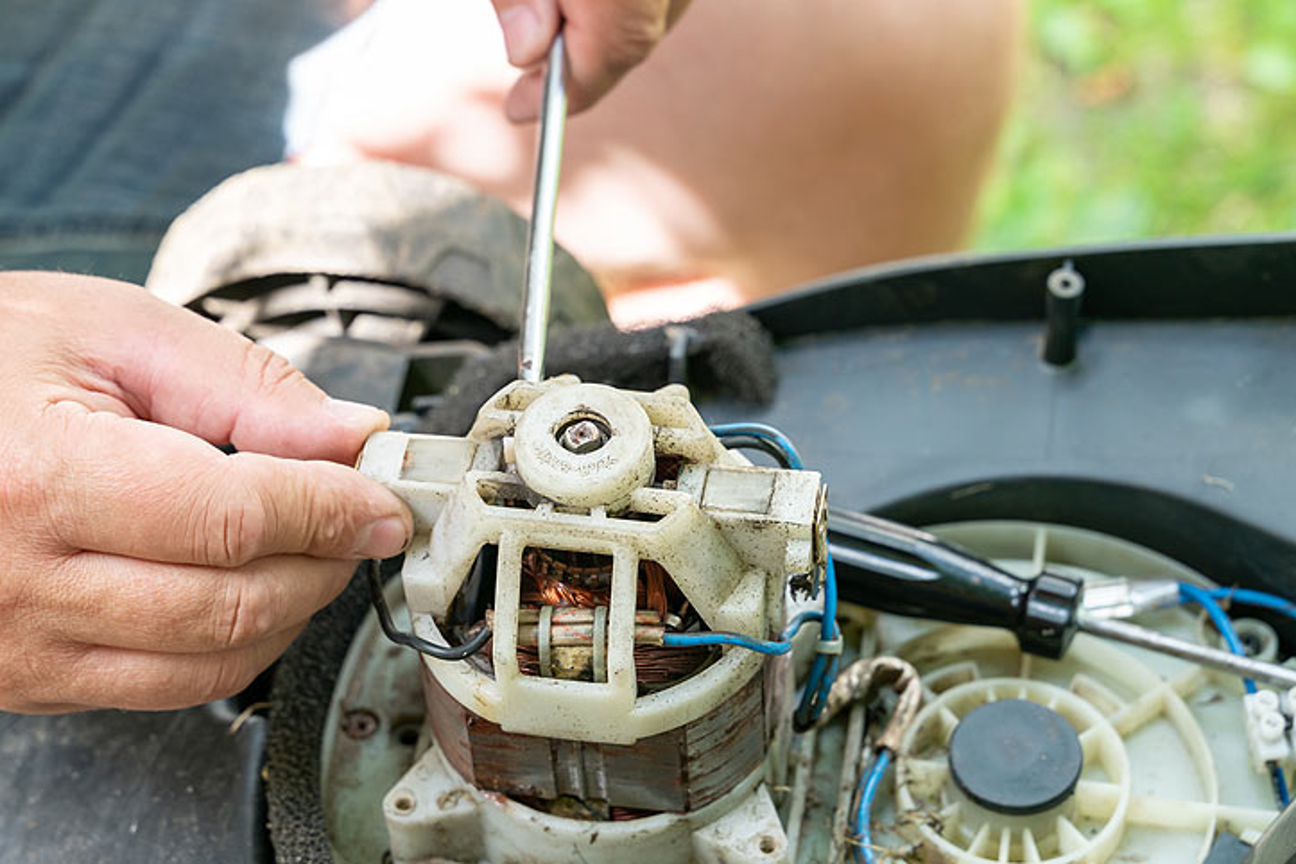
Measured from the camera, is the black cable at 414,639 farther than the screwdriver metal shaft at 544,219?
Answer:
nope
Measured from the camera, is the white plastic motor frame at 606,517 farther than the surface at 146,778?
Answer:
nope
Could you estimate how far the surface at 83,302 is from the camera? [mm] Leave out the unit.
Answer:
492
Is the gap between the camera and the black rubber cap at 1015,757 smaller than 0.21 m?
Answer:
nope
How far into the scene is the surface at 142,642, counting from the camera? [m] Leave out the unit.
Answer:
0.459
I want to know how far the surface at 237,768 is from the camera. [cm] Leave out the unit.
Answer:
50.0
